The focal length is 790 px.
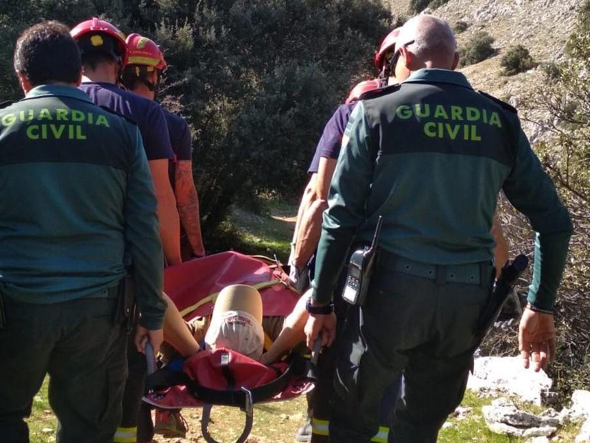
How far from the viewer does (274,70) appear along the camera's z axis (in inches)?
643

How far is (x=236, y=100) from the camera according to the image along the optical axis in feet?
53.2

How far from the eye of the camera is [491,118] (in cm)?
302

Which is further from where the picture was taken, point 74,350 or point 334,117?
point 334,117

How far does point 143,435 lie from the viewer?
4.12 m

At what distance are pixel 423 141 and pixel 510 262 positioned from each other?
0.81 meters

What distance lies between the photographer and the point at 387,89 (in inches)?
120

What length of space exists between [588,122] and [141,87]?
5186 mm

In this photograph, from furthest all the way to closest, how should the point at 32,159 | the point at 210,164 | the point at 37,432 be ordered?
the point at 210,164
the point at 37,432
the point at 32,159

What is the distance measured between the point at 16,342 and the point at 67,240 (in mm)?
392

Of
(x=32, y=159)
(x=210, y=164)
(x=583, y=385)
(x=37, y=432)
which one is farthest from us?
(x=210, y=164)

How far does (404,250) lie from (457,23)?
140 feet

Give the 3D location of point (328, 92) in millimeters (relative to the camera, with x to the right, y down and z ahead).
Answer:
(704, -2701, 16542)

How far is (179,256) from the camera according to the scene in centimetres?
439

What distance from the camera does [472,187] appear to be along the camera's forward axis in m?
2.98

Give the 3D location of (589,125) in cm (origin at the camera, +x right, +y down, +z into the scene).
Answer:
(288, -95, 783)

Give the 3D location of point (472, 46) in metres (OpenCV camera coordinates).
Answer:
(8.40, -8.26, 37.53)

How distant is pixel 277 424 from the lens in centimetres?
537

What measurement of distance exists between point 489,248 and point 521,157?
0.38m

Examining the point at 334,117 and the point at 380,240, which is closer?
the point at 380,240

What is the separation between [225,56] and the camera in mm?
16465

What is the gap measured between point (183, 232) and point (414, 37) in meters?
2.28

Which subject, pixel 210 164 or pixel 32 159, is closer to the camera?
pixel 32 159
